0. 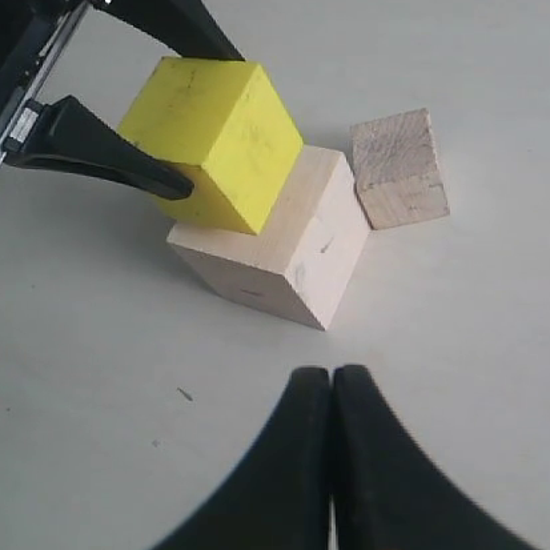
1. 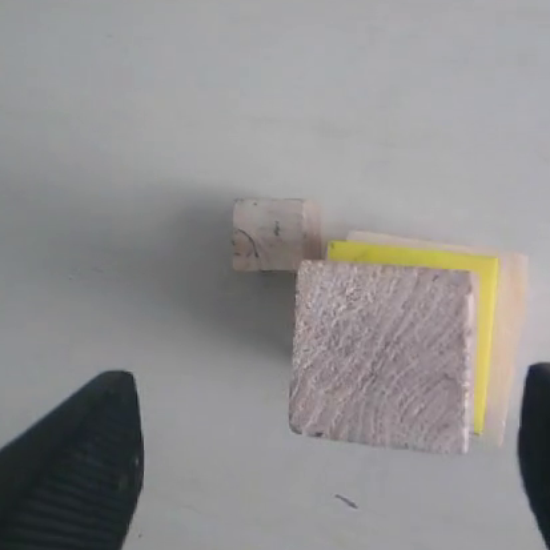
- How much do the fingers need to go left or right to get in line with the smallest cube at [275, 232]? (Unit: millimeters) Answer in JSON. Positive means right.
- {"right_mm": -24}
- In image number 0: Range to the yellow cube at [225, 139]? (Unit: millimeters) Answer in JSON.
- {"estimate_mm": 293}
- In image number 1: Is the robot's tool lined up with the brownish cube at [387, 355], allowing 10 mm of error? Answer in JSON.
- {"estimate": false}
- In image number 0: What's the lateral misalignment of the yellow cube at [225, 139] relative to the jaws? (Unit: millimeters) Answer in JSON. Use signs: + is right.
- {"right_mm": -43}
